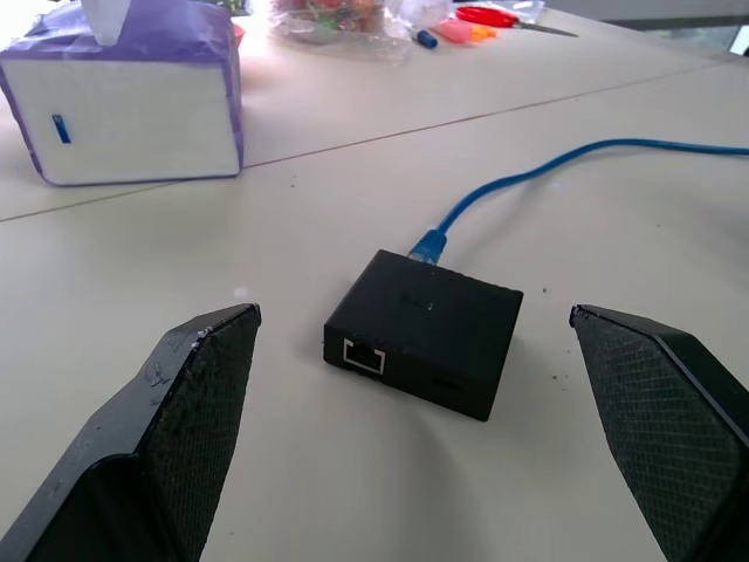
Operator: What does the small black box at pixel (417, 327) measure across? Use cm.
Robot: 5.4cm
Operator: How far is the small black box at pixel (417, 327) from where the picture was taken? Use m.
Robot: 0.145m
